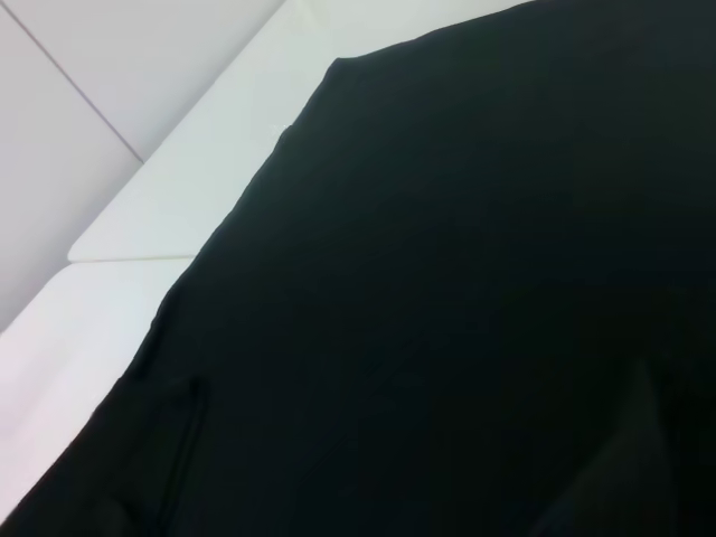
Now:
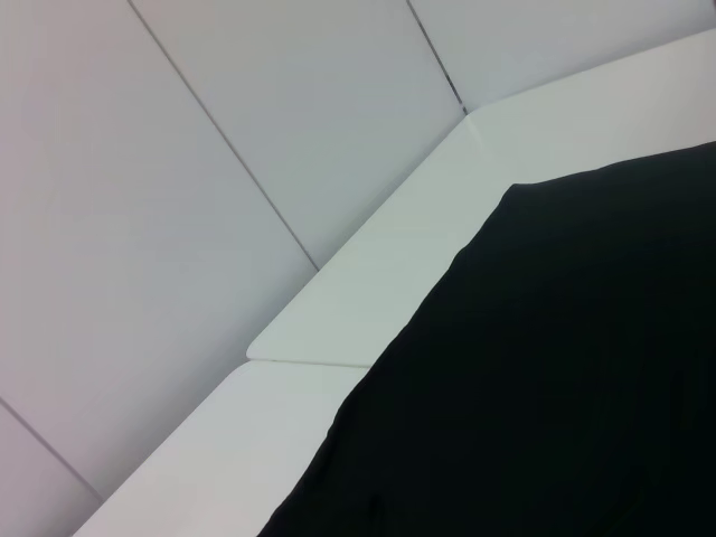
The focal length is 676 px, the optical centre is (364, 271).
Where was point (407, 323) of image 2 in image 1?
[232, 209]
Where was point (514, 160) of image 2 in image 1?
[339, 35]
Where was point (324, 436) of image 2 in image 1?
[148, 329]
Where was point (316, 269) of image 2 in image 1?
[140, 161]
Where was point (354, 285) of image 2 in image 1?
[179, 176]
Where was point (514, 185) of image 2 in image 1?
[337, 59]
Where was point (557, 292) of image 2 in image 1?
[374, 165]
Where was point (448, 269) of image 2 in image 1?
[272, 151]
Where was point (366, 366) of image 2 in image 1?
[191, 256]
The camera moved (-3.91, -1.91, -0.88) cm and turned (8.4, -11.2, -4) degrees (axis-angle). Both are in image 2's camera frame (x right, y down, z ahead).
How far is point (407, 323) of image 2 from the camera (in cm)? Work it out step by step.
In image 1: (232, 209)
Lens distortion: small
Corrected for the turn = (232, 209) rotated by (-8.4, 11.2, 4) degrees = (367, 304)
Shift in x = 367 - 407 = -40 px
Pixels from centre = 367 - 364 = 3 px
Depth = (focal length * move right - pixels from centre * move ahead) / shift = (676 * (-3.91) - 3 * (-0.88)) / (-40) = (-2643.16 - (-2.64)) / (-40) = -2640.52 / (-40) = 66.0 cm
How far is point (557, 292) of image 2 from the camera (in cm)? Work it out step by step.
In image 1: (374, 165)
Lens distortion: small
Corrected for the turn = (374, 165) rotated by (-8.4, 11.2, 4) degrees = (512, 270)
Shift in x = 512 - 557 = -45 px
Pixels from centre = 512 - 364 = 148 px
Depth = (focal length * move right - pixels from centre * move ahead) / shift = (676 * (-3.91) - 148 * (-0.88)) / (-45) = (-2643.16 - (-130.24)) / (-45) = -2512.92 / (-45) = 55.8 cm
